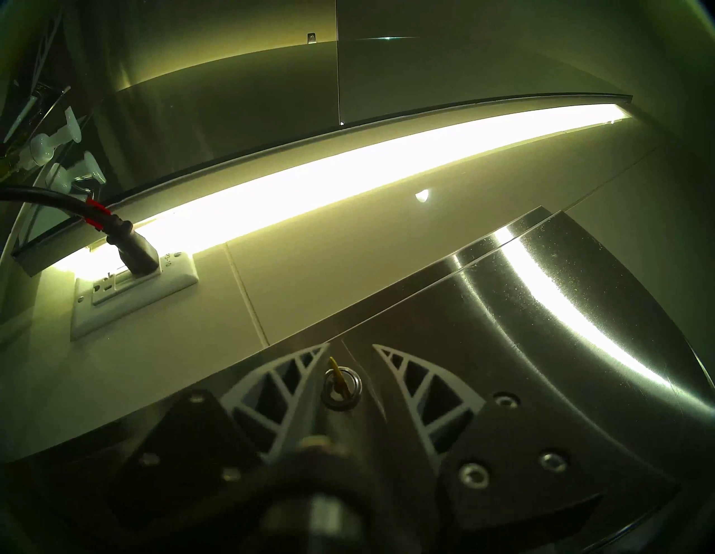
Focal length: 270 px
**Which is closest to the camera between the spot at (x=497, y=200) and the round lock seen at (x=342, y=390)?**
round lock seen at (x=342, y=390)

**Estimate the camera's range to the spot at (x=473, y=370). In mm, please. Leave out the unit.**
167

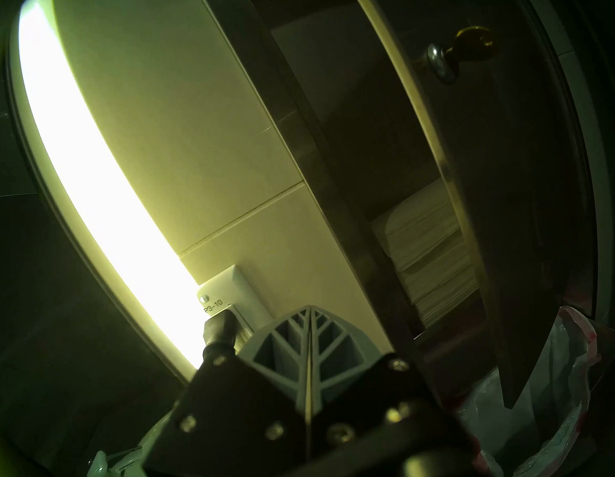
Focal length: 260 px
**Which is closest to the camera between the spot at (x=318, y=279) and the spot at (x=424, y=323)?**
spot at (x=318, y=279)

**Estimate the camera's range to the spot at (x=242, y=191). In mm, please. Leave out the unit.**
204

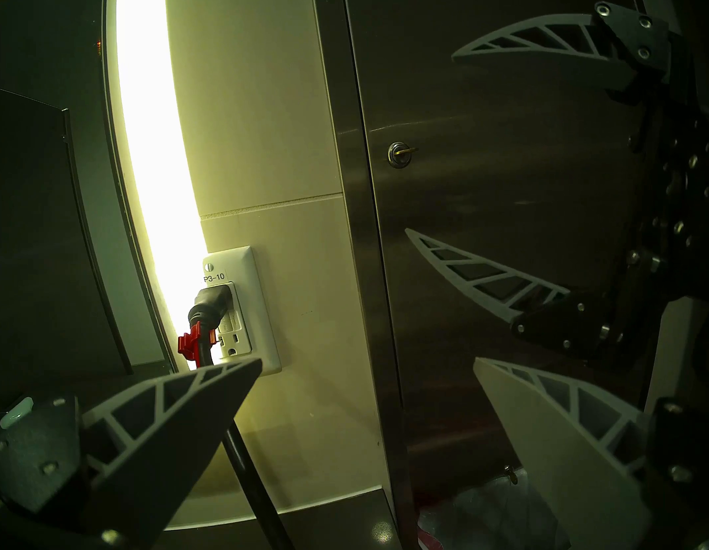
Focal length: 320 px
**Which is closest to the camera between the small round silver lock seen at (x=397, y=155) and the spot at (x=207, y=384)?**
spot at (x=207, y=384)

**Estimate the camera's range to the outlet seen at (x=235, y=312). In mm, please. Leave out the unit.**
277

